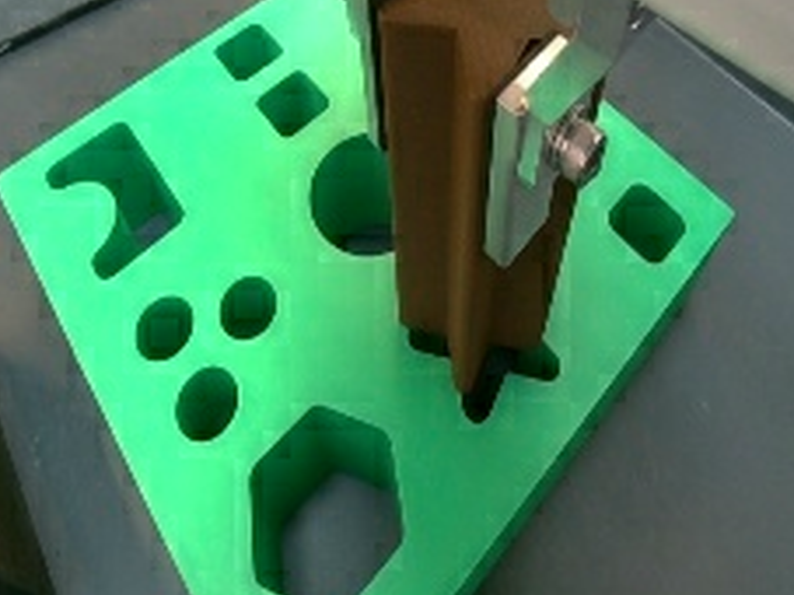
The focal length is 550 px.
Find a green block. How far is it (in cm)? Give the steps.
Location: (190, 239)
Opposite edges: (54, 139), (539, 495)
Size in the image = √((539 − 54)² + (495 − 139)²) = 602 px
Physical size ≈ 24.1 cm
Distance = focal length × physical size ÷ size in the image = 550 × 24.1 ÷ 602 = 22.0 cm
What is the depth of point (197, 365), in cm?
20.0
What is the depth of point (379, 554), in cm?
22.0
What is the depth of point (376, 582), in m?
0.168
